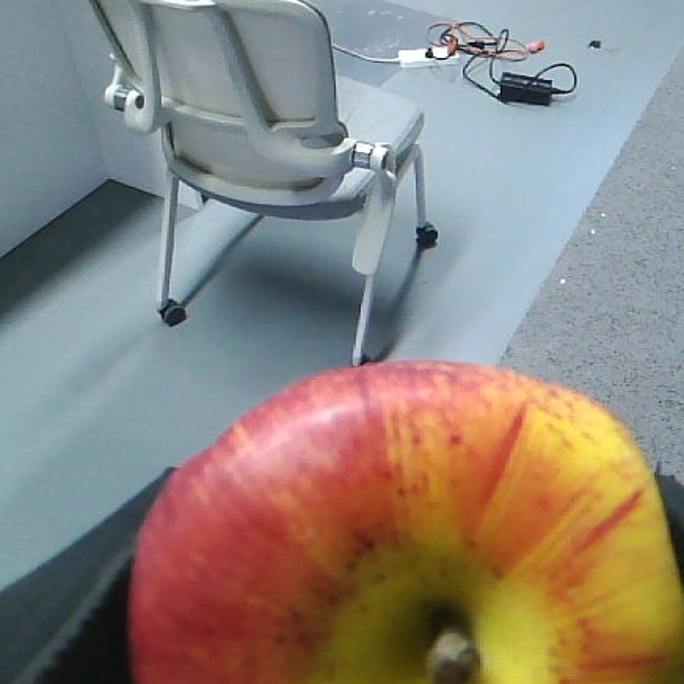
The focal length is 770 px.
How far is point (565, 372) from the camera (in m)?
0.659
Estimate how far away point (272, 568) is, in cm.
8.3
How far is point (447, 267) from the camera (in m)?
2.035
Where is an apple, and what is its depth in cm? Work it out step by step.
Pixel: (416, 548)
Endpoints: (137, 548), (670, 548)
Apparent size = 670 - 137 = 533 px
Physical size ≈ 6.1 cm
Distance = focal length · physical size / apparent size = 770 · 6.1 / 533 = 8.8 cm
